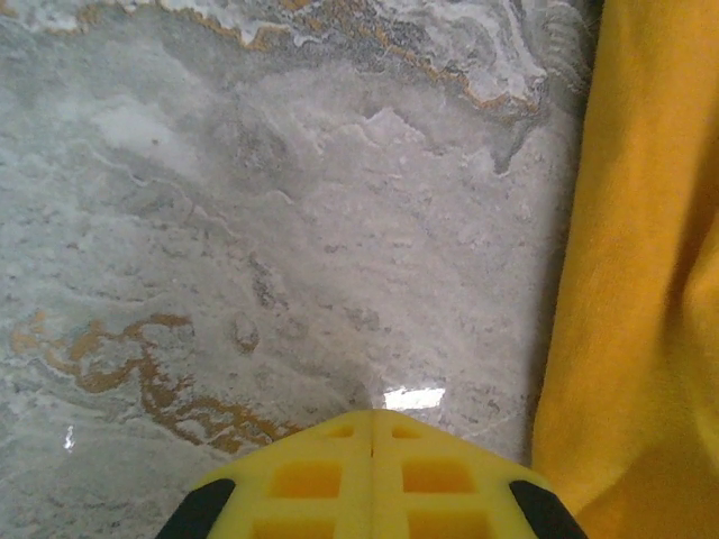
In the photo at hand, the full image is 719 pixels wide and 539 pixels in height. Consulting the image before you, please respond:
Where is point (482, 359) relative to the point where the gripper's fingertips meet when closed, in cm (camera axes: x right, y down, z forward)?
(2.6, -1.4, 0.8)

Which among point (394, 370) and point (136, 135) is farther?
point (394, 370)

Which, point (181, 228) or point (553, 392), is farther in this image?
point (553, 392)

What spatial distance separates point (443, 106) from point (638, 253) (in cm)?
5.2

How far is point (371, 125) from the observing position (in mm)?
83

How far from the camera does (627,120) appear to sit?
89 millimetres

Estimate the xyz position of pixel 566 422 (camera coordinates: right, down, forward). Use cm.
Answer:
(4.6, 3.5, 10.0)

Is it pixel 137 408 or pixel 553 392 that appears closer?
pixel 137 408

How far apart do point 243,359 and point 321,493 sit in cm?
2.8

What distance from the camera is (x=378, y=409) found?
8.9 cm

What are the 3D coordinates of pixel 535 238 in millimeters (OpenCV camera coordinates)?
(39, -7, 100)

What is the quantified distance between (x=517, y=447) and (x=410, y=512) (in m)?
0.063

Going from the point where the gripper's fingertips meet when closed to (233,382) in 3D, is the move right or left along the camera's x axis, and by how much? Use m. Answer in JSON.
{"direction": "left", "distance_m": 0.027}

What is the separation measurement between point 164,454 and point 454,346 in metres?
0.062

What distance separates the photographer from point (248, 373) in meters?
0.085

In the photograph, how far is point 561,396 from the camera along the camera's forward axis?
99 mm

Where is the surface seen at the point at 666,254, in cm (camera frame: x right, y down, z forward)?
(6.6, -0.3, 9.5)

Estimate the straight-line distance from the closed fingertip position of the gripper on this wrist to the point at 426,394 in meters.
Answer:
0.015

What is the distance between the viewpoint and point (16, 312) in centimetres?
7.1

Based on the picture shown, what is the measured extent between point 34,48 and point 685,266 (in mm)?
130

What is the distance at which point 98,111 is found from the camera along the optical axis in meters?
0.069

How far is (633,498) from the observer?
0.105 metres

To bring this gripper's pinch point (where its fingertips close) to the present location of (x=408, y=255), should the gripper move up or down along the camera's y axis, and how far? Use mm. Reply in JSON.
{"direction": "up", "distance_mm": 38}

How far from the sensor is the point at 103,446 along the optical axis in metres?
0.079
